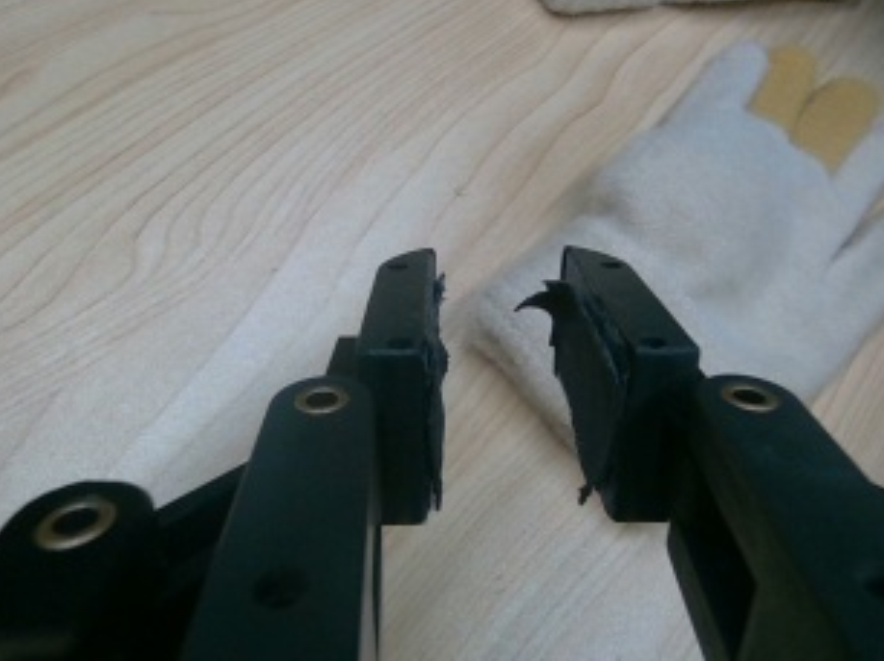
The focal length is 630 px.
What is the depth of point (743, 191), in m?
0.19
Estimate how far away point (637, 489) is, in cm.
8.5
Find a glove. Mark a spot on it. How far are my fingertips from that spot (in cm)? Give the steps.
Where the fingertips would meet: at (512, 326), depth ≈ 11.2 cm
Glove: at (738, 191), depth ≈ 18.6 cm
Forward = object depth - fingertip depth = 18.6 - 11.2 = 7.4 cm
Right of the fingertips ≈ 7.4 cm
Down from the fingertips ≈ -3.9 cm
Distance = √(forward² + right² + down²) = √(7.4² + 7.4² + (-3.9)²) = 11.2 cm
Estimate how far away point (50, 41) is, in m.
0.20
